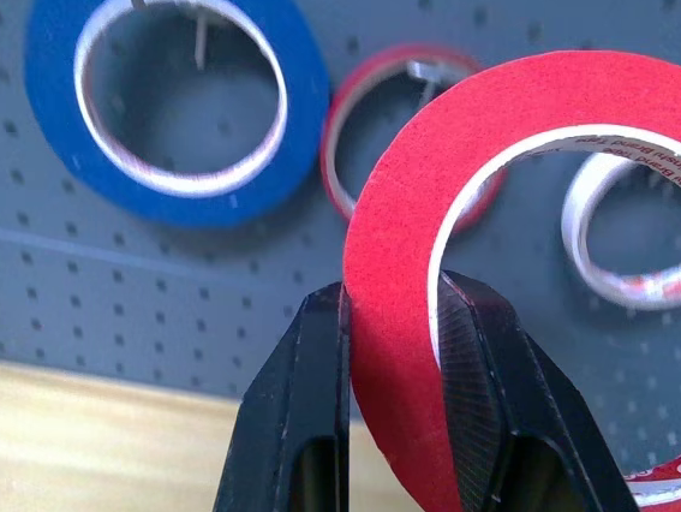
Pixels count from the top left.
The distance from the camera to the spot at (39, 69) comes out to 0.177 metres.
When the spot at (198, 338) and the tape at (398, 291) are compared by camera distance, the farther is the spot at (198, 338).
In this image, the depth of the spot at (196, 415) is roughly 0.303 metres.
